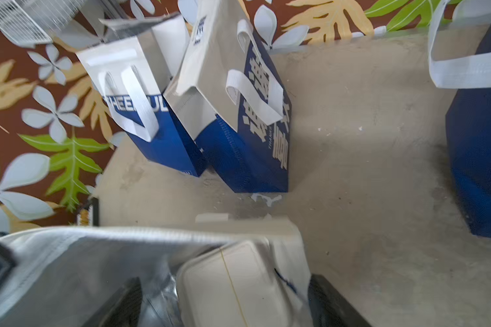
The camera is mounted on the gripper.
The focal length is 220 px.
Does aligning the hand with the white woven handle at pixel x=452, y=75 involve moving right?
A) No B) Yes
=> B) Yes
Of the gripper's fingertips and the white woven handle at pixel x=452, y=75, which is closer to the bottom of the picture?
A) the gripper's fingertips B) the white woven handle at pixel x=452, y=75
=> A) the gripper's fingertips
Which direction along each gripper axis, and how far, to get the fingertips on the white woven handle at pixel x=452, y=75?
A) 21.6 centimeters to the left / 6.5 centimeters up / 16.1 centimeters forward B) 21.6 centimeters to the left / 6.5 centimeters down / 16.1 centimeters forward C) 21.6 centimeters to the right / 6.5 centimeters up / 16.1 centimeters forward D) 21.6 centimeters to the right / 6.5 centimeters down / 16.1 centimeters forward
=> C) 21.6 centimeters to the right / 6.5 centimeters up / 16.1 centimeters forward
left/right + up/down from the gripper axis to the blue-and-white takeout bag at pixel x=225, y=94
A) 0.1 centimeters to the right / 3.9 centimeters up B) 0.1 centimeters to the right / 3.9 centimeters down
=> A) 0.1 centimeters to the right / 3.9 centimeters up
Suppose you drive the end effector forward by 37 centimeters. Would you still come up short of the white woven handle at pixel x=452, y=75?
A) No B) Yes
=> A) No
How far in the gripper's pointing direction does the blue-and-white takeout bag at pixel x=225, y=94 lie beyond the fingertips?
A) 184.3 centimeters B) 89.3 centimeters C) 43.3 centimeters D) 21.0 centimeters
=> D) 21.0 centimeters
